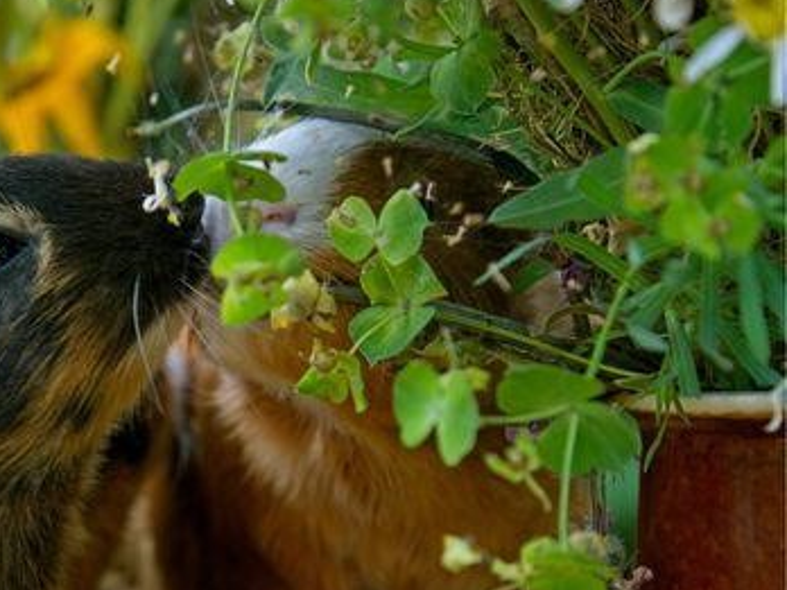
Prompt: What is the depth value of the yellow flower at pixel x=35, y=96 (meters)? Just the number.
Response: 0.831

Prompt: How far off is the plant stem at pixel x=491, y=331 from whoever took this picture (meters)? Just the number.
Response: 0.468

